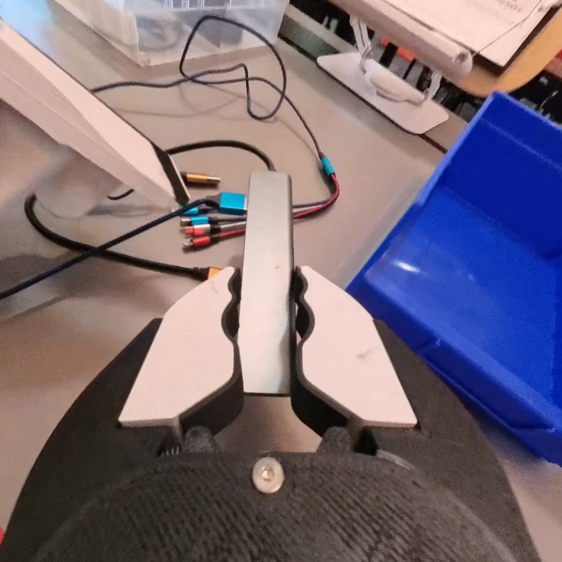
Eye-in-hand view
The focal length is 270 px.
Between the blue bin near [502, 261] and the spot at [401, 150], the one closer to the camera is the blue bin near [502, 261].
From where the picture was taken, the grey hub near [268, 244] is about 14.8 centimetres away.
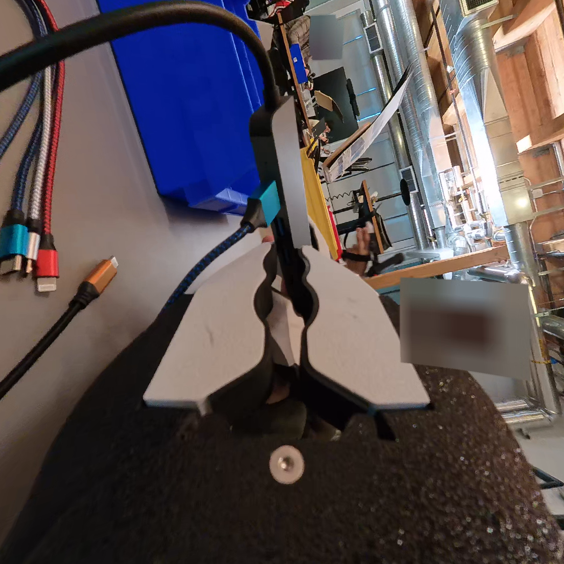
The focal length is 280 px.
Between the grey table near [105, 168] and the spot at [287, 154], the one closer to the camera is the spot at [287, 154].
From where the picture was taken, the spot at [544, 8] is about 267.1 centimetres away.
